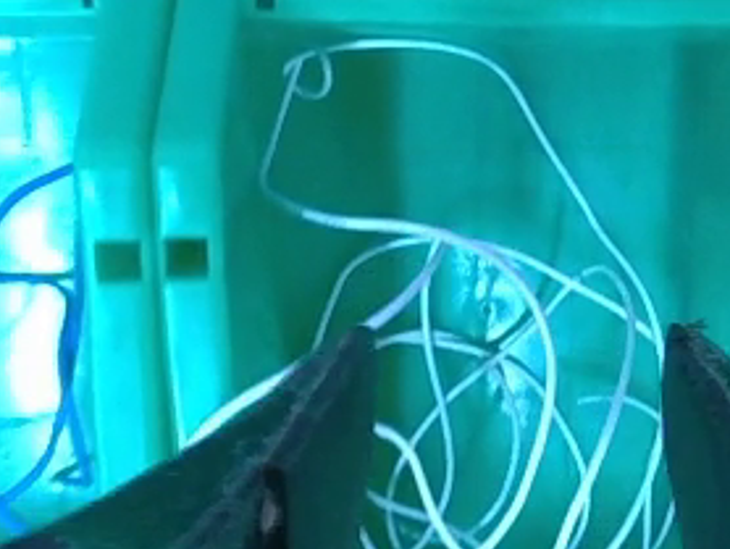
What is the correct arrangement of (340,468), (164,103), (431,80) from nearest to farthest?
(340,468)
(164,103)
(431,80)

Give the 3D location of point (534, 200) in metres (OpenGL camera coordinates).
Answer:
(0.040, 0.017, -0.238)

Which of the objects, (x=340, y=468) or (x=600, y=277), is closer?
(x=340, y=468)

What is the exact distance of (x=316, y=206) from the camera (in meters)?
0.235

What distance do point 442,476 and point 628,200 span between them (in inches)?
3.20

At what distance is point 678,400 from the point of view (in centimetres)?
14.0

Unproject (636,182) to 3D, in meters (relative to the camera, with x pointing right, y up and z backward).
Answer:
(0.064, 0.022, -0.237)

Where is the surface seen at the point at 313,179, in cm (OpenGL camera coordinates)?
(-1.1, 2.1, -23.3)

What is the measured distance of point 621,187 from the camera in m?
0.238

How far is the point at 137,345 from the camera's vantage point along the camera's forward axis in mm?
165

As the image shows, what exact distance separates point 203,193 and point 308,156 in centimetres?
7.4

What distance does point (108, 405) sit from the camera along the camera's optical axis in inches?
6.62

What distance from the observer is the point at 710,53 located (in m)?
0.219

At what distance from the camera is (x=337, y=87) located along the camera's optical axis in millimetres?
228

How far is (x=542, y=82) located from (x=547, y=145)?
0.015 m

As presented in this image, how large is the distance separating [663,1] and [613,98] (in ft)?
0.157

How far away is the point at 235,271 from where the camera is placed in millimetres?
170

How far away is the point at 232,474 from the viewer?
9.7 centimetres

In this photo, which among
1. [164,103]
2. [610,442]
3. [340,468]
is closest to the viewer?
[340,468]

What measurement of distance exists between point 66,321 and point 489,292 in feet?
0.315

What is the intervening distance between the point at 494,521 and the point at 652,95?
0.366ft

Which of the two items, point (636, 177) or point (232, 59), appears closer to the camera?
point (232, 59)
